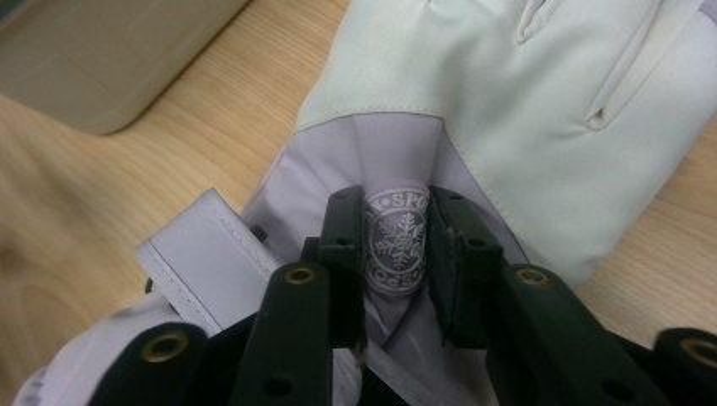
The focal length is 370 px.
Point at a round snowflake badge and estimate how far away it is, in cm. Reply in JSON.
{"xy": [396, 205], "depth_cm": 9.6}
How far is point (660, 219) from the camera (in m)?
0.14
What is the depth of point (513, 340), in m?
0.06
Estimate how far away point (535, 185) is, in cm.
12.0
